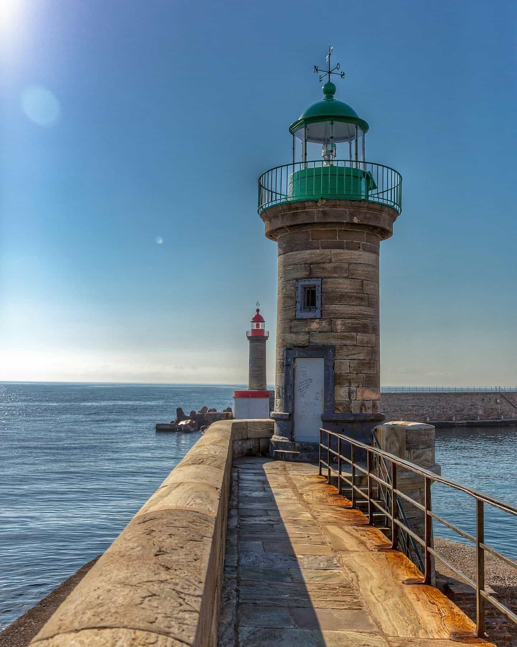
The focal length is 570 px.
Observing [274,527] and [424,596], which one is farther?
[274,527]

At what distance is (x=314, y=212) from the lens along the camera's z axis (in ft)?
38.4

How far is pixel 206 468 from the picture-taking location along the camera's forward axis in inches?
221

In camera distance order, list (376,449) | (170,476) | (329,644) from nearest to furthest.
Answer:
(329,644)
(170,476)
(376,449)

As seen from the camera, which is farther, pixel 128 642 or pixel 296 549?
pixel 296 549

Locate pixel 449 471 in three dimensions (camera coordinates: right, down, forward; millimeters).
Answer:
(10641, 8259, 31594)

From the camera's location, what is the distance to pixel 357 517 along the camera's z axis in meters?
7.18

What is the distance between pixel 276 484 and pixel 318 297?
4129 millimetres

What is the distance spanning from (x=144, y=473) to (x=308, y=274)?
23114 mm

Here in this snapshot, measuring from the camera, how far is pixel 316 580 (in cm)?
496

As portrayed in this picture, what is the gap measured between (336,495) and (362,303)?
454cm

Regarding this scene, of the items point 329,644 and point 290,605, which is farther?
point 290,605

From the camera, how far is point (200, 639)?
2016 mm

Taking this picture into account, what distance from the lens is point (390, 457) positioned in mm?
5785

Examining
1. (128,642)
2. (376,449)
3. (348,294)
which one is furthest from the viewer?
(348,294)

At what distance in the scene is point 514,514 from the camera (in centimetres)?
325

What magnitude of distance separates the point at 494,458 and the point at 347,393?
28547 mm

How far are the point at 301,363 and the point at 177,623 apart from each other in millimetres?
10099

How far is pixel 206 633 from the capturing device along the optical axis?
2447 mm

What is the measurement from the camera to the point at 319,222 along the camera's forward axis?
460 inches

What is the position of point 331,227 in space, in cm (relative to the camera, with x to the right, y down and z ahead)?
(152, -198, 1175)

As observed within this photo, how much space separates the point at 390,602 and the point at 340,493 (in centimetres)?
419

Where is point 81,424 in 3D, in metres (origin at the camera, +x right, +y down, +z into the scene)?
(-21.11, 12.00, 67.50)
